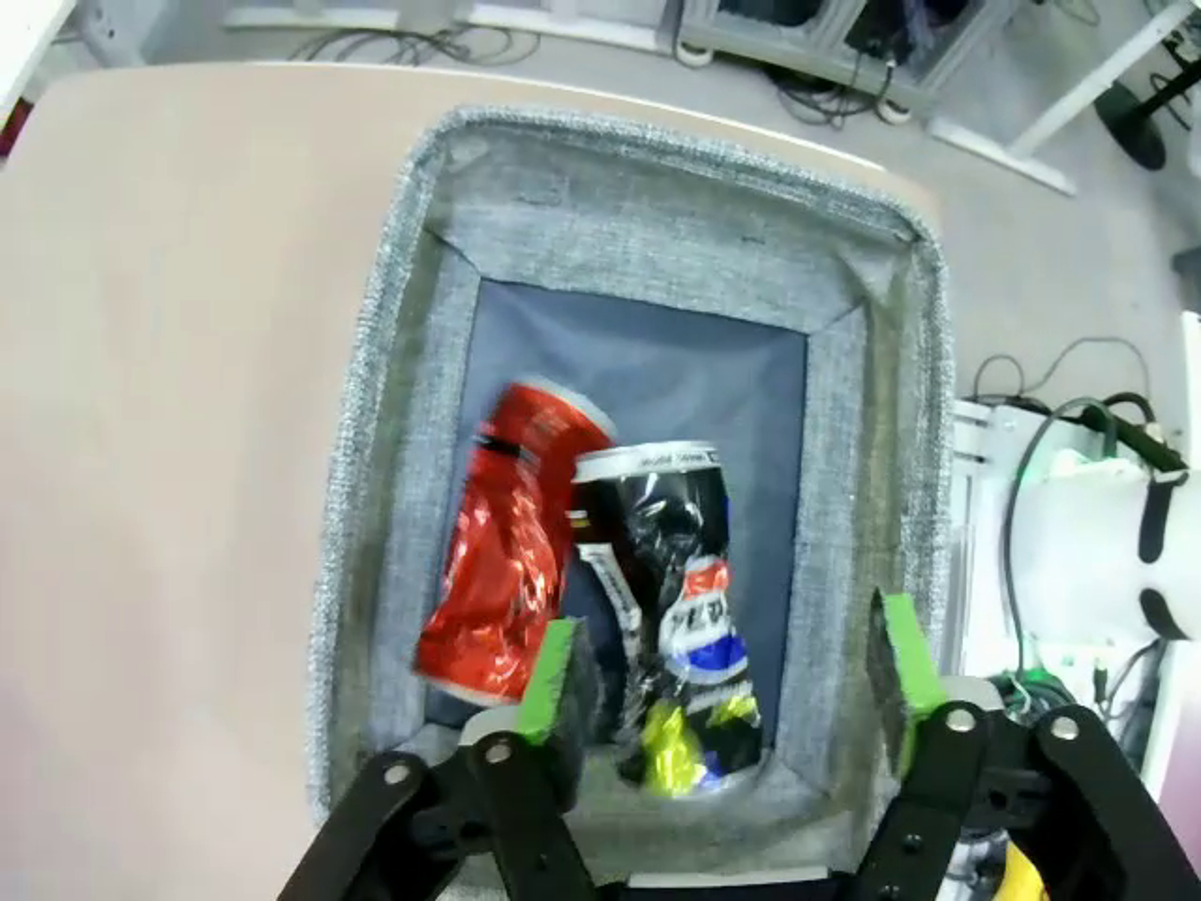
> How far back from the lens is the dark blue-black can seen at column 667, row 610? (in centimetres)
about 22.9 centimetres
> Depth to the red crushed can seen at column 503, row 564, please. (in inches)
about 10.1 inches
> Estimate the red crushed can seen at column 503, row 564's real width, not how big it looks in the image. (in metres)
about 0.046 metres
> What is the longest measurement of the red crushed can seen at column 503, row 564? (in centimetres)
about 12.3 centimetres
